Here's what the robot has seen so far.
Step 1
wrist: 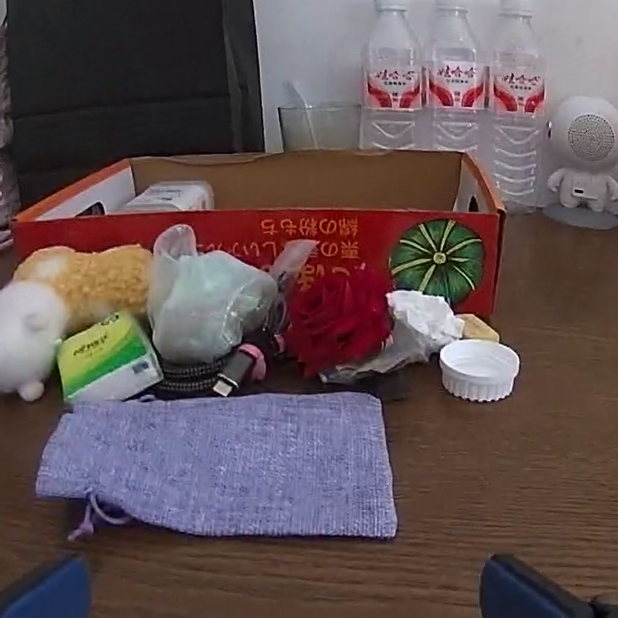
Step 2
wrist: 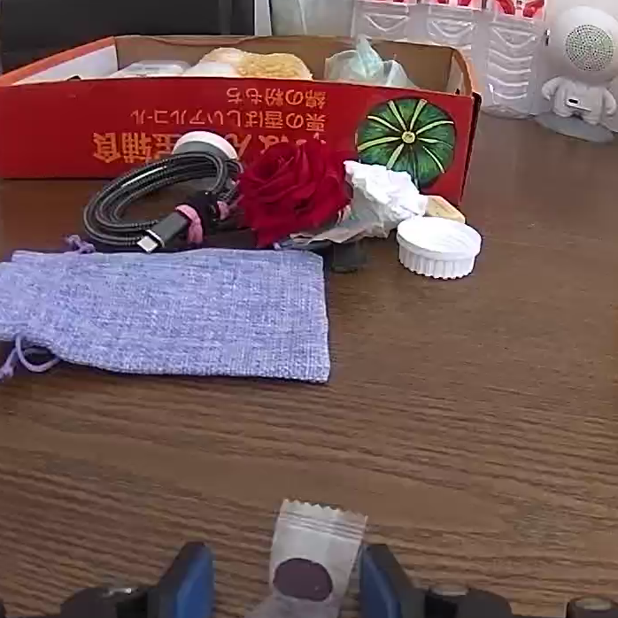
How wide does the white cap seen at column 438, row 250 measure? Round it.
0.04 meters
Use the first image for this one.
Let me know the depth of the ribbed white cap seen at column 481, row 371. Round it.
0.32 meters
